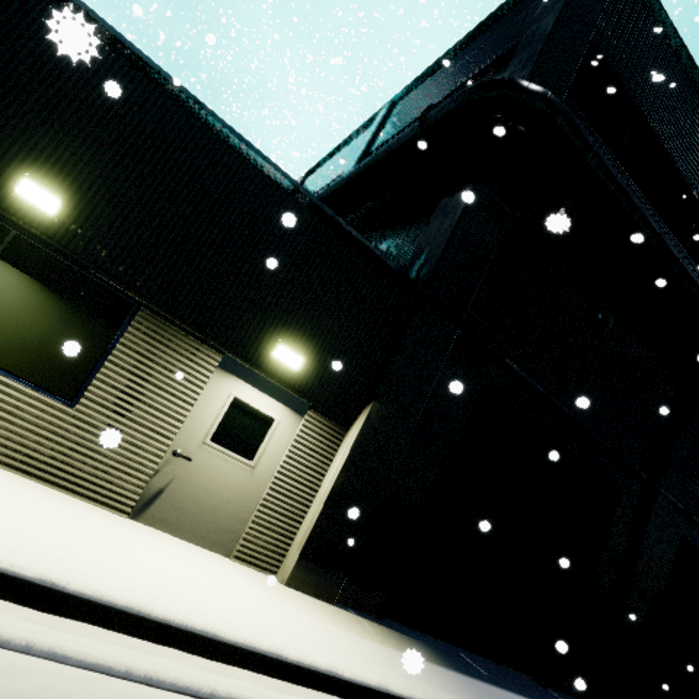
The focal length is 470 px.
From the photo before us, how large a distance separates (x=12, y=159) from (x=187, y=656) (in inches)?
212

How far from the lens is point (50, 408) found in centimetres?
524

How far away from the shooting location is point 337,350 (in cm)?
713

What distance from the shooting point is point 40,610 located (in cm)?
308

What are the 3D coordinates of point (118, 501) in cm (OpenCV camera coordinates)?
(-282, 186, 557)

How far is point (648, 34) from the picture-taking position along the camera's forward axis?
38.2 feet

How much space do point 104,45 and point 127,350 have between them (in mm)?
3700

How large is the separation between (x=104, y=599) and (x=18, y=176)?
461 centimetres

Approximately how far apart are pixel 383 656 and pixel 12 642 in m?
4.19

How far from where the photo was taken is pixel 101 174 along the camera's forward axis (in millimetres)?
5581

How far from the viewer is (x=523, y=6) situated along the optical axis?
12.3 metres

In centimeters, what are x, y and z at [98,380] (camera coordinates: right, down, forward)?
(-302, 39, 550)

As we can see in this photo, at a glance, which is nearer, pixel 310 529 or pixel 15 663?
pixel 15 663

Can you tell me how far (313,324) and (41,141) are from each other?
396 cm

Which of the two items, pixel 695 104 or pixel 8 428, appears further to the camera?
pixel 695 104

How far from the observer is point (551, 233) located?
969 centimetres

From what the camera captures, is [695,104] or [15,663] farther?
[695,104]

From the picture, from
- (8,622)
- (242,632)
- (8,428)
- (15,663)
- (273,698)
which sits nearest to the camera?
(15,663)

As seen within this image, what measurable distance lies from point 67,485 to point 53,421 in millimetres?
767

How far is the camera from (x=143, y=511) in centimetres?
575

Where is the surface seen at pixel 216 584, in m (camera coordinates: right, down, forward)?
(-1.44, 2.53, 4.92)

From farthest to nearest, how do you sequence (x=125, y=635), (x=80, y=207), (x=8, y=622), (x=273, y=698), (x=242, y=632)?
(x=80, y=207) → (x=242, y=632) → (x=273, y=698) → (x=125, y=635) → (x=8, y=622)

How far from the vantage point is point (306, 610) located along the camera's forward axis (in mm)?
5689
